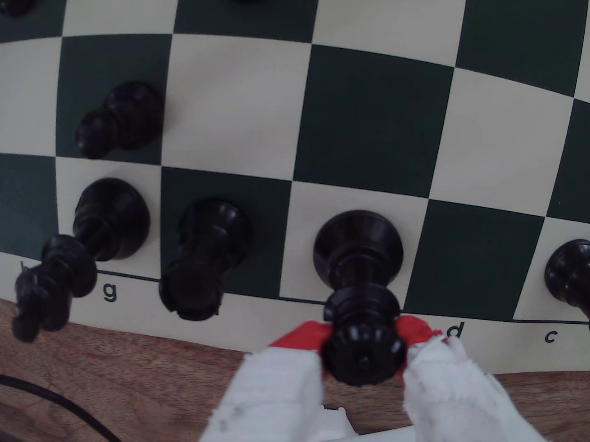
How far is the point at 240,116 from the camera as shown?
4.89 inches

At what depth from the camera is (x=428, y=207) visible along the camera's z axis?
13.0 cm

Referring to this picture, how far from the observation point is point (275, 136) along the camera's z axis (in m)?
0.126

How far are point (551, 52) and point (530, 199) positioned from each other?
4.2 centimetres

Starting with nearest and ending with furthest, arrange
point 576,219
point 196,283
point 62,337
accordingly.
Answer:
point 196,283
point 576,219
point 62,337

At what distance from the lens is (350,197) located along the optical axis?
131mm

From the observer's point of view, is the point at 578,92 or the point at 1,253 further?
the point at 1,253

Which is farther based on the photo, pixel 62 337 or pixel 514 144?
pixel 62 337

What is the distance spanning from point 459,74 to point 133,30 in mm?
85

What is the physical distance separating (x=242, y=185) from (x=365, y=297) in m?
0.044

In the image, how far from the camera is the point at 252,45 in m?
0.117

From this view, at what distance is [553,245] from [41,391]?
0.190 meters

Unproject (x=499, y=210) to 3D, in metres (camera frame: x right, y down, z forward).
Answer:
(0.055, -0.003, 0.129)

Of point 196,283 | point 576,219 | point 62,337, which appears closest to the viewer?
point 196,283

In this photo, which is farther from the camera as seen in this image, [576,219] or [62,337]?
[62,337]

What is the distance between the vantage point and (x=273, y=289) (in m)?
0.143

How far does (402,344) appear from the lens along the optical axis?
3.97 inches

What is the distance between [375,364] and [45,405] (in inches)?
6.02

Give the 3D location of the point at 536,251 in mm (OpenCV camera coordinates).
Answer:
(70, 9, 134)

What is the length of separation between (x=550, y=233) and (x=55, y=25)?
15.7 centimetres

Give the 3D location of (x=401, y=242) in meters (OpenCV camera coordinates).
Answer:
(0.028, 0.006, 0.133)

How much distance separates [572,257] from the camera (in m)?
0.129

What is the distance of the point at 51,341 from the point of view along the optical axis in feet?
0.525
